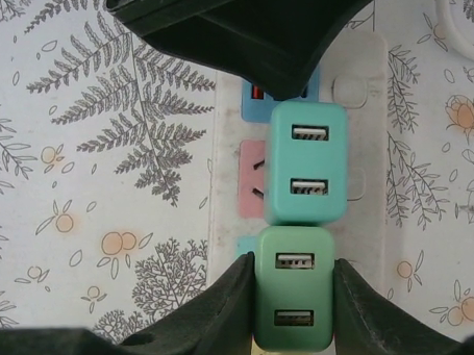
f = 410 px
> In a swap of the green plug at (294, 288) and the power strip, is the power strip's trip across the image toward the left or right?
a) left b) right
a
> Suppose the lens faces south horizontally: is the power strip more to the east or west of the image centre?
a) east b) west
b
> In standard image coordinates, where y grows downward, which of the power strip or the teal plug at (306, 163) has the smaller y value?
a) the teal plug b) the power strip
a
